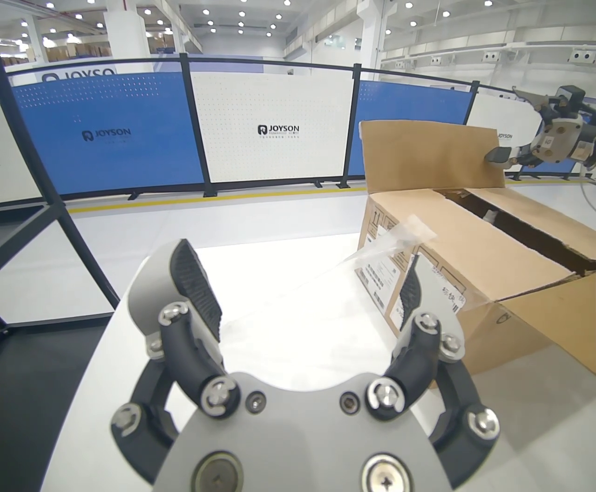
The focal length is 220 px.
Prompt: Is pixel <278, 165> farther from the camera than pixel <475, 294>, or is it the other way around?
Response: Pixel <278, 165>

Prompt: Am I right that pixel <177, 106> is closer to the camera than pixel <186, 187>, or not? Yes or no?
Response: Yes

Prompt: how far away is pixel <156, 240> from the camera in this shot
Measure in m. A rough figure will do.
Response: 1.6 m

